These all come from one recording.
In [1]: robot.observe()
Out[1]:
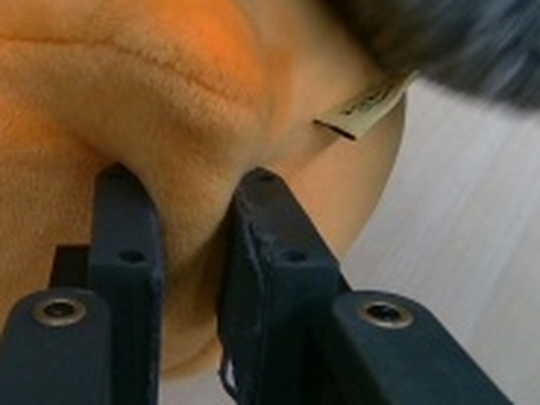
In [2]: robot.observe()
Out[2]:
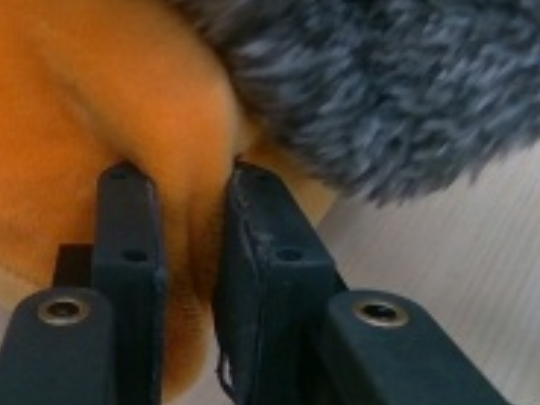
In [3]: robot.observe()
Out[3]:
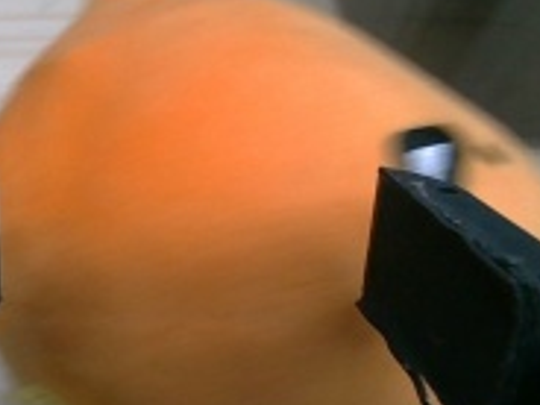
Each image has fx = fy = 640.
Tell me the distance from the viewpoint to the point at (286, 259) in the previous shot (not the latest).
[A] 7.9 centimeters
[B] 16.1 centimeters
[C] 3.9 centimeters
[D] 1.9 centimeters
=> [A] 7.9 centimeters
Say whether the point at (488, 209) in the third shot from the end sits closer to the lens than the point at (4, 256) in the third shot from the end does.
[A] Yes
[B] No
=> [B] No
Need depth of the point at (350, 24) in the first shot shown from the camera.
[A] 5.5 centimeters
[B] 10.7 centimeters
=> [B] 10.7 centimeters
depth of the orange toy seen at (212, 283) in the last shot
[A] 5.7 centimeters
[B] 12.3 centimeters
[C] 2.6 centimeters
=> [B] 12.3 centimeters
